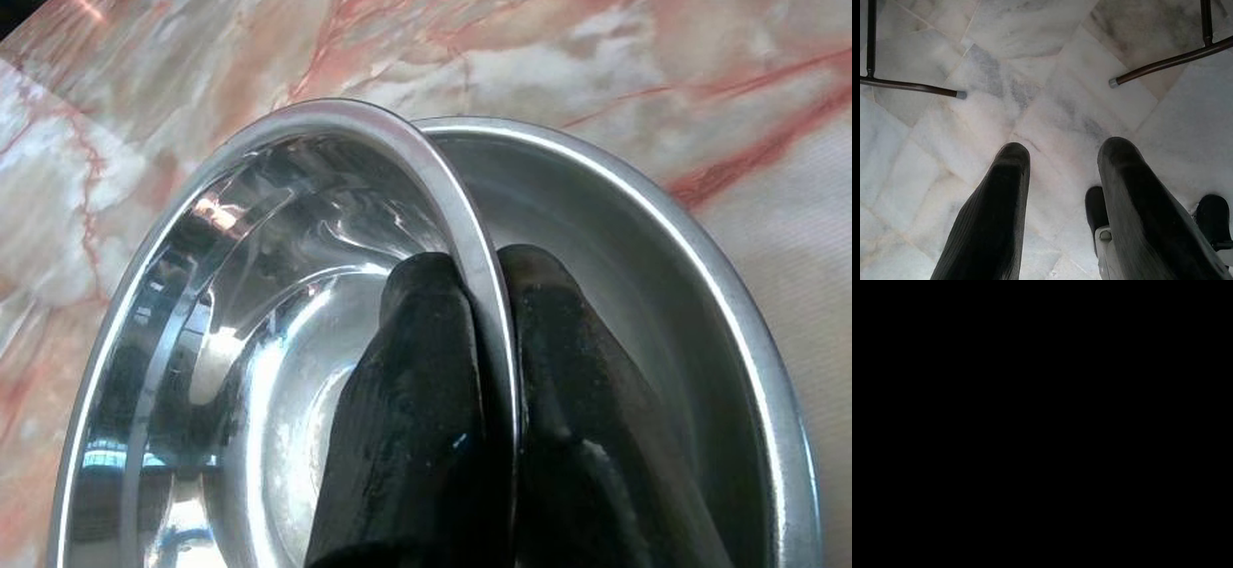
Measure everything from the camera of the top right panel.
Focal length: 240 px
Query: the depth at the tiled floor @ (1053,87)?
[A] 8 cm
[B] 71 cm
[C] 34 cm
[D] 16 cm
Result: B
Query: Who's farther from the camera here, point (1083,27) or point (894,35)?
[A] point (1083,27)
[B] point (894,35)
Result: B
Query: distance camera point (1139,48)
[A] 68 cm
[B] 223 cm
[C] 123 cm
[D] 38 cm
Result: A
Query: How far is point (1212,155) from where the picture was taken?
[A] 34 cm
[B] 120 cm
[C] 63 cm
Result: C
